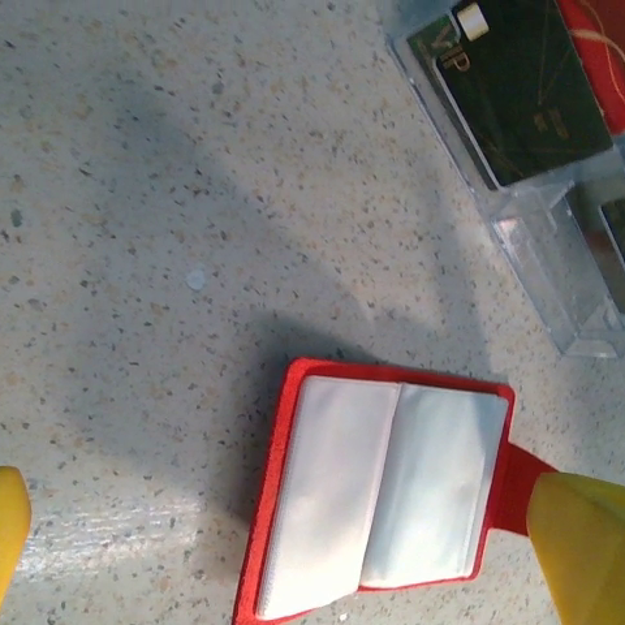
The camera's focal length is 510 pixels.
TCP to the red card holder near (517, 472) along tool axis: 13 cm
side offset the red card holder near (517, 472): 13 cm right
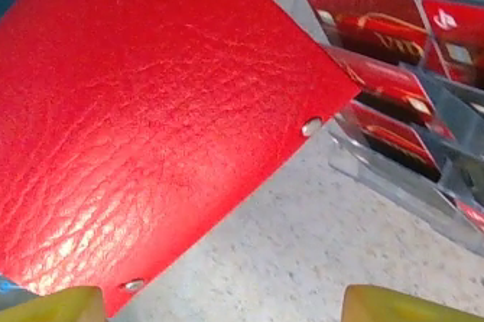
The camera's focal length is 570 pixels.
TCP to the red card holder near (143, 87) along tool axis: 7 cm
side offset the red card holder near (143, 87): 2 cm left
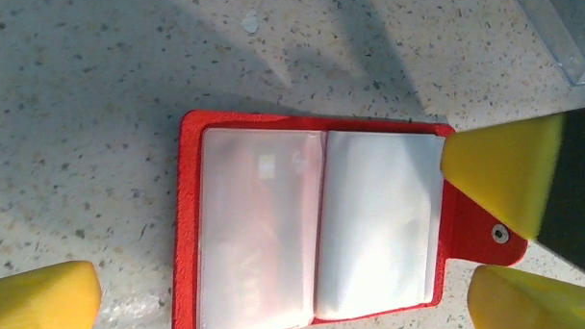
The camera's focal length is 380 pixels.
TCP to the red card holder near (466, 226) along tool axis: 10 cm
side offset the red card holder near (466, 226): 10 cm right
